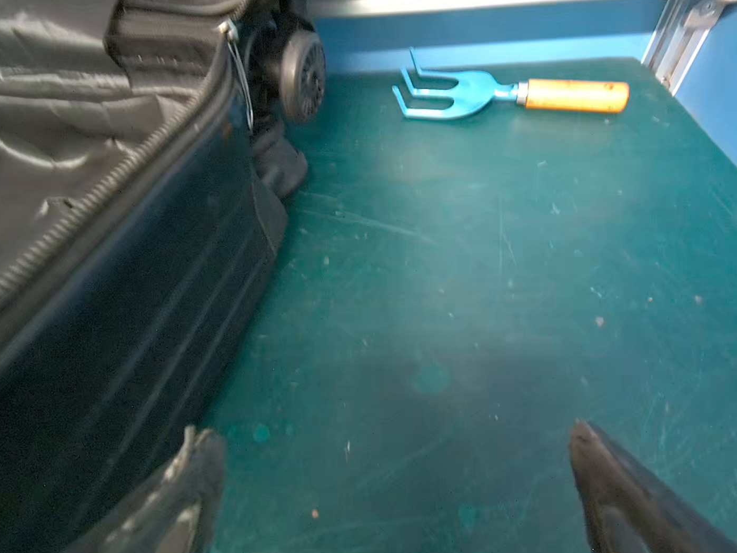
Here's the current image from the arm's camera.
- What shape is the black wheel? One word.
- Round
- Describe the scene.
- A black, zippered bag with a wheel lies on the left of a worn green surface. A blue three-pronged hand rake with a wooden handle rests near the back, in front of a blue panel with metal edging. Two dark gripper fingers reach in from the bottom of the view.
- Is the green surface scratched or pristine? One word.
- Scratched
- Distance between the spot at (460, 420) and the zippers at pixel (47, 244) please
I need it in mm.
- 164 millimetres
